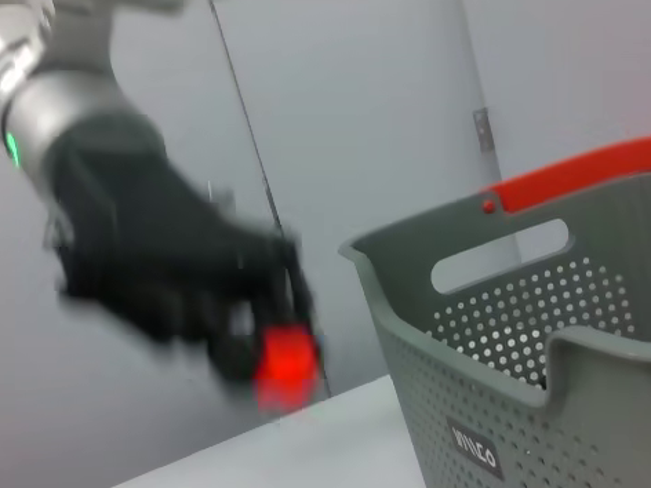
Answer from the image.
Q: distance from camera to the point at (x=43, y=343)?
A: 85.6 cm.
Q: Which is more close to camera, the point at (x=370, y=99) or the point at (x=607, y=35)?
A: The point at (x=607, y=35).
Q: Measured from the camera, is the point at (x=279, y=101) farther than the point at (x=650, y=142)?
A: Yes.
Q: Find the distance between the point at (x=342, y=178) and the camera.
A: 89.1 cm.
